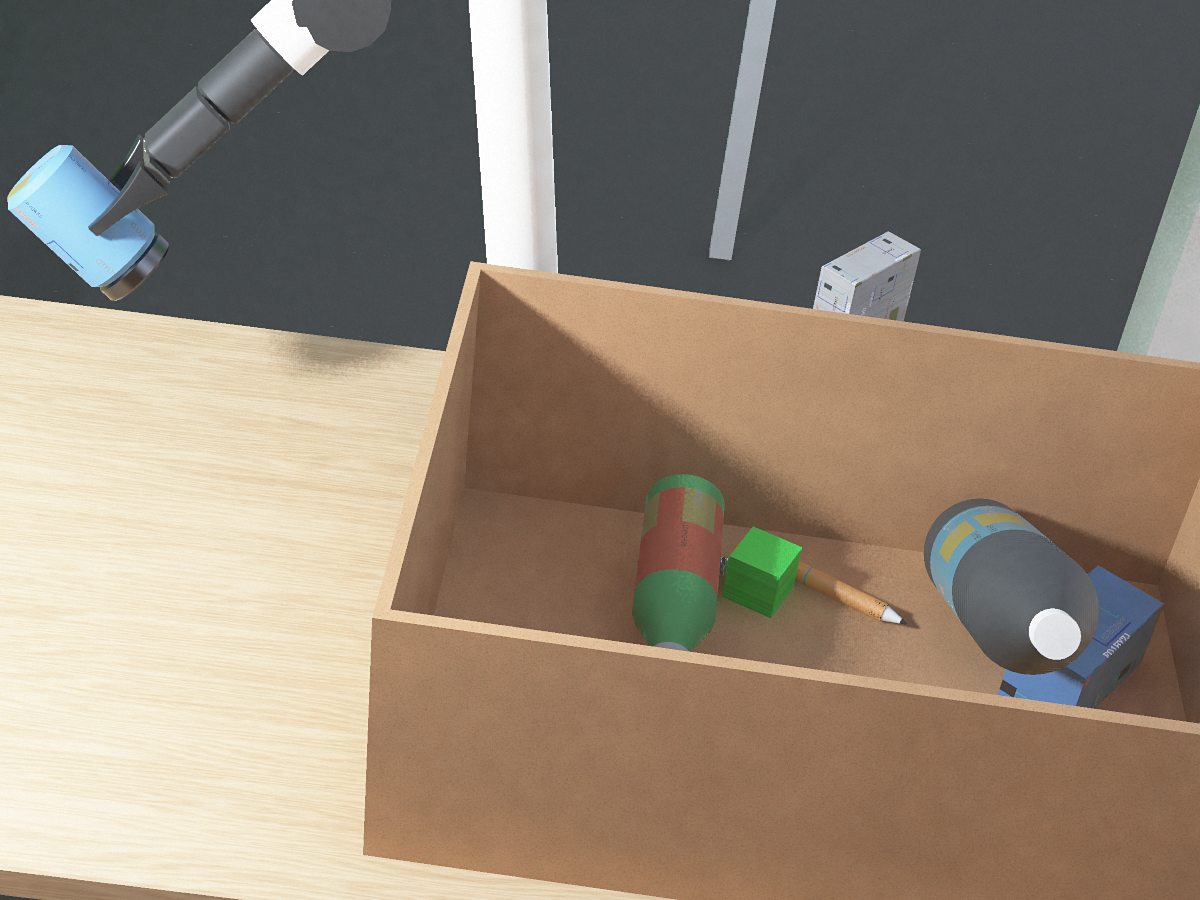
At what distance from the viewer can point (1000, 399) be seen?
1.465 m

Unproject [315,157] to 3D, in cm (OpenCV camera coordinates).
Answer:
(-55.5, -57.0, 367.9)

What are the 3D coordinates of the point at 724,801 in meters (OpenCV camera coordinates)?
(0.079, 0.224, 1.200)

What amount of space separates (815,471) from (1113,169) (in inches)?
105.65

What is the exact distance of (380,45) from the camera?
160.36 inches

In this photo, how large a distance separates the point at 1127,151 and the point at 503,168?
2918 mm

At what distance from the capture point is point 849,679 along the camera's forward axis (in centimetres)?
113.1

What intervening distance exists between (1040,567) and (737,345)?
1.035ft

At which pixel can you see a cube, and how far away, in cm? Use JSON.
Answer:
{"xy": [761, 572], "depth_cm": 146.5}

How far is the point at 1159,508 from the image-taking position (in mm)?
1516

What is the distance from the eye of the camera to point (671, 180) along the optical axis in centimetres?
375.1

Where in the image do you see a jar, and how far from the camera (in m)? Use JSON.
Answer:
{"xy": [68, 215], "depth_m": 1.420}

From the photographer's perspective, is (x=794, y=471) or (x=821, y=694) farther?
(x=794, y=471)

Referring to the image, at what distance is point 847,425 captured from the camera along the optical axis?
149.5cm

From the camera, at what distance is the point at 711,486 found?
1.467 meters

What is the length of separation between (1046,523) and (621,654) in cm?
54.1

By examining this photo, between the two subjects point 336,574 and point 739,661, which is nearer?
point 739,661

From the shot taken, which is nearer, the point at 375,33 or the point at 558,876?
the point at 558,876

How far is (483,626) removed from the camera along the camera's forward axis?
113.4 centimetres
